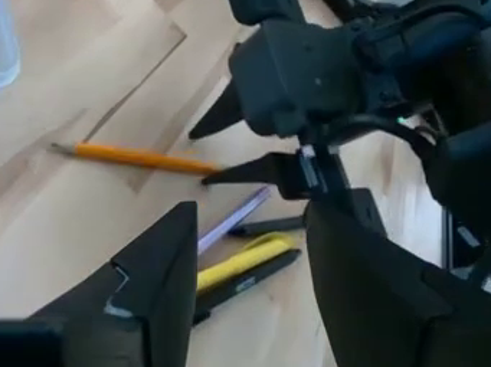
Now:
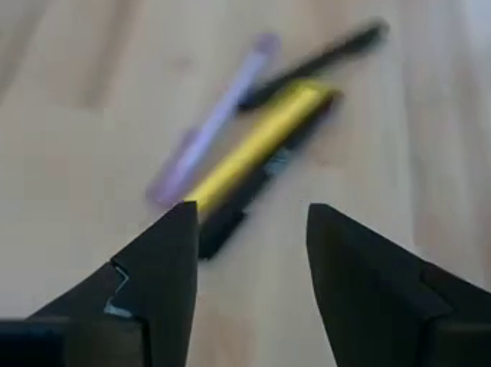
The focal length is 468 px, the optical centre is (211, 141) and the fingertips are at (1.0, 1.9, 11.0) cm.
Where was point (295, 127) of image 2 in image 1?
[263, 261]
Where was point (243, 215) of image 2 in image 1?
[208, 313]
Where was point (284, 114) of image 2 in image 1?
[258, 250]
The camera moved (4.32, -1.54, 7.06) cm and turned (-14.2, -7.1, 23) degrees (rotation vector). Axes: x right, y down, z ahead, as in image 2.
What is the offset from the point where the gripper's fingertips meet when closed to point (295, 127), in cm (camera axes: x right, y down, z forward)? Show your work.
In image 1: (263, 261)
Lens distortion: small
With the camera's turn undone = (263, 261) rotated by (14.2, 7.1, -23) degrees = (340, 106)
Shift in x = 340 - 295 = 45 px
Pixels from centre = 340 - 211 = 129 px
Depth = (focal length * move right - pixels from centre * move ahead) / shift = (468 * 4.32 - 129 * 7.06) / 45 = (2021.76 - 910.74) / 45 = 1111.02 / 45 = 24.7 cm
Right of the camera = (x - centre x) * depth / focal length = (295 - 211) * 24.7 / 468 = 4.4 cm
Down from the camera = (y - centre y) * depth / focal length = (127 - 141) * 24.7 / 468 = -0.7 cm
Offset = (right, down, depth) - fingertips = (4.4, -0.7, 24.7) - (1.0, 1.9, 11.0) = (3.4, -2.6, 13.7) cm
Between the fingers? no
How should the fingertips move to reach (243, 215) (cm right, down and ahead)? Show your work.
In image 1: (208, 313)
Lens distortion: small
With the camera's turn undone = (208, 313) rotated by (14.2, 7.1, -23) degrees = (306, 171)
Shift in x = 306 - 243 = 63 px
Pixels from centre = 306 - 211 = 95 px
Depth = (focal length * move right - pixels from centre * move ahead) / shift = (468 * 4.32 - 95 * 7.06) / 63 = (2021.76 - 670.7) / 63 = 1351.06 / 63 = 21.4 cm
Right of the camera = (x - centre x) * depth / focal length = (243 - 211) * 21.4 / 468 = 1.5 cm
Down from the camera = (y - centre y) * depth / focal length = (215 - 141) * 21.4 / 468 = 3.4 cm
Offset = (right, down, depth) - fingertips = (1.5, 3.4, 21.4) - (1.0, 1.9, 11.0) = (0.5, 1.5, 10.4) cm
Between the fingers? no
